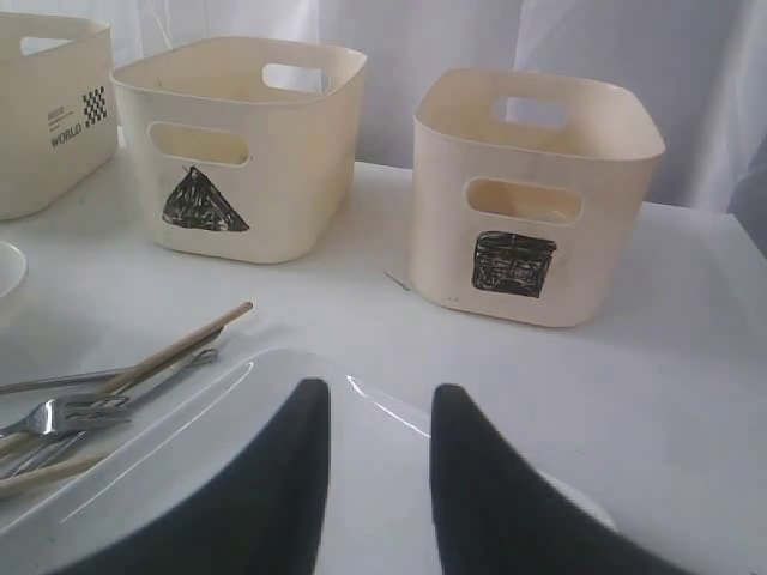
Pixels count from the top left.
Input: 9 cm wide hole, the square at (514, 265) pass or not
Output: yes
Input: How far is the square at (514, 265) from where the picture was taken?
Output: About 0.401 m from the camera.
